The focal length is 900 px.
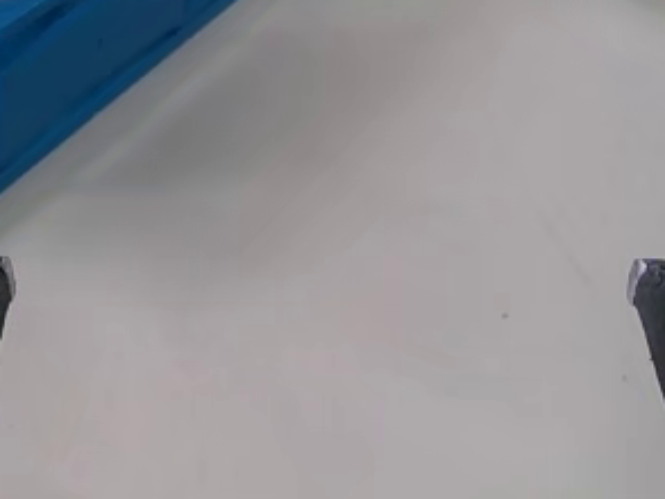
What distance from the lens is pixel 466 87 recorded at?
25.8cm

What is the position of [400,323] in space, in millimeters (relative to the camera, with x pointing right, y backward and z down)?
(15, -202, 16)

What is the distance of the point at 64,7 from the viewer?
184 millimetres

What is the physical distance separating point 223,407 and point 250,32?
0.12m

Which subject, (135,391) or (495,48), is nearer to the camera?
(135,391)

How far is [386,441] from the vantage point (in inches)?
7.22

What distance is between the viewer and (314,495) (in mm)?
172

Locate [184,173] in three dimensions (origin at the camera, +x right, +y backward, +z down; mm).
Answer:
(-35, -213, -18)

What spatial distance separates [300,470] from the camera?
0.573 feet

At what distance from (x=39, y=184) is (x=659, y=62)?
19.5 cm

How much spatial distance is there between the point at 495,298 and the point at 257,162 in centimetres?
6.5

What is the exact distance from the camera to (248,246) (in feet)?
0.67

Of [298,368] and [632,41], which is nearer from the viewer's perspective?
[298,368]

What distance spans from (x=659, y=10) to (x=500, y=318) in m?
0.15

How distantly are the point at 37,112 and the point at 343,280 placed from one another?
0.08 m

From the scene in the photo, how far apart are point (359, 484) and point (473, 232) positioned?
2.94 inches

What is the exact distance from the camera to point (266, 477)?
0.17 meters

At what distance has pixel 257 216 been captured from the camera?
21.1cm

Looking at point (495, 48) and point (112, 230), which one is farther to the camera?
point (495, 48)

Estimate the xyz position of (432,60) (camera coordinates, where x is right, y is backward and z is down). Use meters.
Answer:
(0.028, -0.261, -0.054)

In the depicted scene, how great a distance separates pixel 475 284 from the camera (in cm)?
21.4
